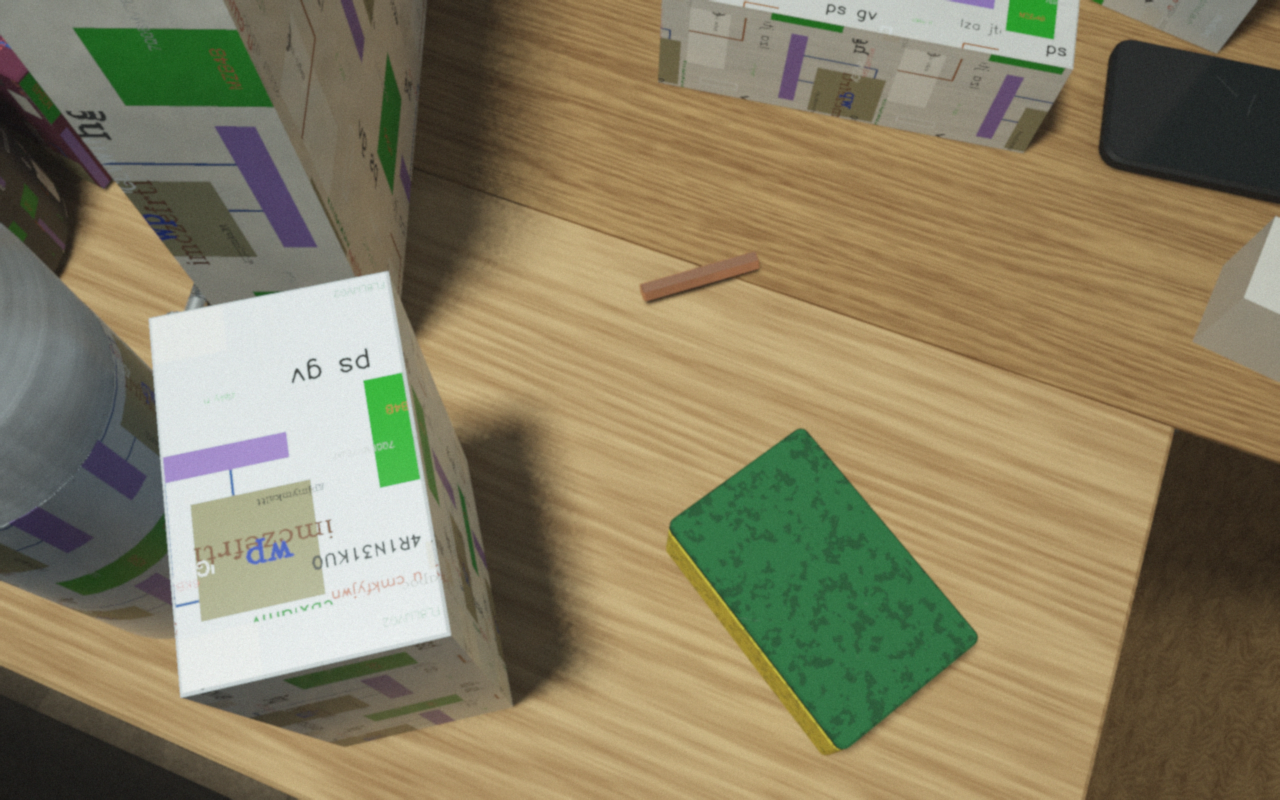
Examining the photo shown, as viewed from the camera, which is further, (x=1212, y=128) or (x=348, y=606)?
(x=1212, y=128)

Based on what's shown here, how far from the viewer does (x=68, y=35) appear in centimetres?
26.8

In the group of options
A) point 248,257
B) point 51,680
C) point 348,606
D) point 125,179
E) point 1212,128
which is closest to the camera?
point 348,606

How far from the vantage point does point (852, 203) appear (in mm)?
485

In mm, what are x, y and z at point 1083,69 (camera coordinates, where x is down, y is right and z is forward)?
(-153, 205, 513)

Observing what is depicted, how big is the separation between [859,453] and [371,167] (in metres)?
0.22

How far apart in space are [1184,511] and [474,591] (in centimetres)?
104.3

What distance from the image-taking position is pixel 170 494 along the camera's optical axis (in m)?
0.27

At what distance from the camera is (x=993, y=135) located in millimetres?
488

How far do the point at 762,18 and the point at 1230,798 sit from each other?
2.460 ft

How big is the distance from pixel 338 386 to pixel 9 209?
0.763 feet

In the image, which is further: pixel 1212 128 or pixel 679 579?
pixel 1212 128

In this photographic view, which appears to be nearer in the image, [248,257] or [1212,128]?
[248,257]

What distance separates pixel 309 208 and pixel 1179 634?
1003mm

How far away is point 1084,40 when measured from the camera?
0.52 m

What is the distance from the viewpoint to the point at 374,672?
0.914ft

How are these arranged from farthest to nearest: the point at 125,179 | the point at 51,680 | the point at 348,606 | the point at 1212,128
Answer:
the point at 1212,128 → the point at 51,680 → the point at 125,179 → the point at 348,606

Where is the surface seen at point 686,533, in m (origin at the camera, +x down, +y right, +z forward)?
(0.047, 0.017, 0.394)

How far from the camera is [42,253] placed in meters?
0.45

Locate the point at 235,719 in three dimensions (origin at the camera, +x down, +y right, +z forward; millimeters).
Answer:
(116, -147, 404)

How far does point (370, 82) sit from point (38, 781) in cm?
64.2

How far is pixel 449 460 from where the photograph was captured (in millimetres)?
357

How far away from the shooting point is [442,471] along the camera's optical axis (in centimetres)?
32.4
